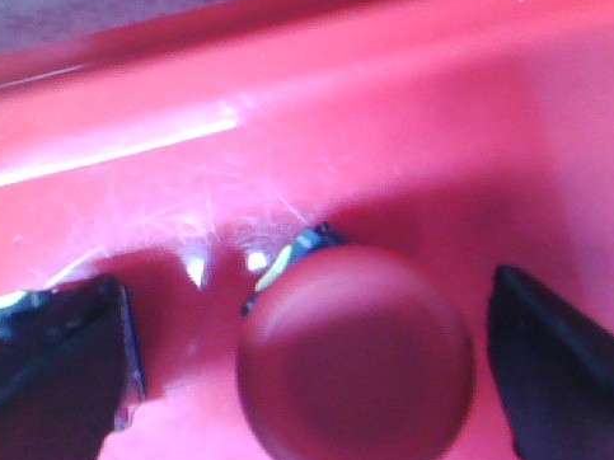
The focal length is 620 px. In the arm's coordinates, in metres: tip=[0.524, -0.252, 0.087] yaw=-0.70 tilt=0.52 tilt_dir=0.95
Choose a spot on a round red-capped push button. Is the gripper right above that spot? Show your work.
Round red-capped push button: pixel (356, 369)
Going straight down, the gripper lands at: (319, 320)
Offset right in the picture ≈ 0.007 m
Offset up in the picture ≈ -0.005 m
Picture right, in the arm's axes = (cos(yaw), sin(yaw)) = (cos(-0.70), sin(-0.70)) = (0.765, -0.644)
Picture up, in the arm's axes = (-sin(yaw), cos(yaw)) = (0.644, 0.765)
Move = offset right * picture right + offset up * picture up = 0.007 * (0.765, -0.644) + (-0.005) * (0.644, 0.765) = (0.002, -0.008) m
New position = tip + move = (0.524, -0.252) + (0.002, -0.008) = (0.526, -0.260) m
Length of the move = sqrt(0.002^2 + (-0.008)^2) = 0.008 m
Lined up (within 0.02 m)? 0.008 < 0.02, so yes
